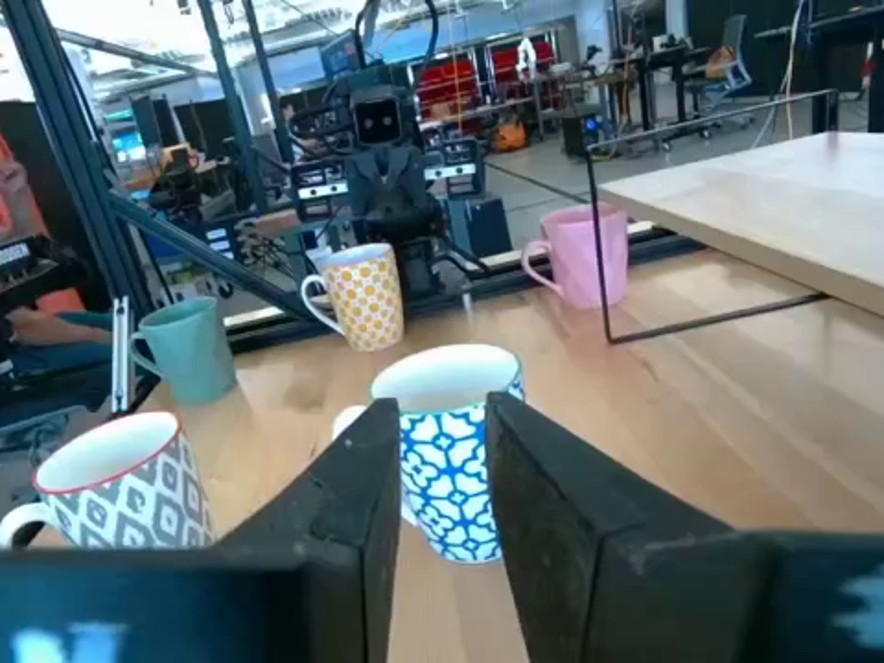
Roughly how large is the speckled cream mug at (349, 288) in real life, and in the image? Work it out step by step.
Real span ~ 11.6 cm
Edges: (344, 252), (360, 350)
Apparent span = sqrt((360 - 344)**2 + (350 - 252)**2) = 99 px
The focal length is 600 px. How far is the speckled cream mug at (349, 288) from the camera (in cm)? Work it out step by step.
Depth = focal length * real span / apparent span = 600 * 11.6 / 99 = 70.3 cm
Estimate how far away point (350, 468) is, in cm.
7.7
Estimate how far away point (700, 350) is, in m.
0.501
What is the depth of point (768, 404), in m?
0.412
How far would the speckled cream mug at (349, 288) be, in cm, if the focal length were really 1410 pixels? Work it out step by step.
Depth = focal length * real span / apparent span = 1410 * 11.6 / 99 = 165.2 cm
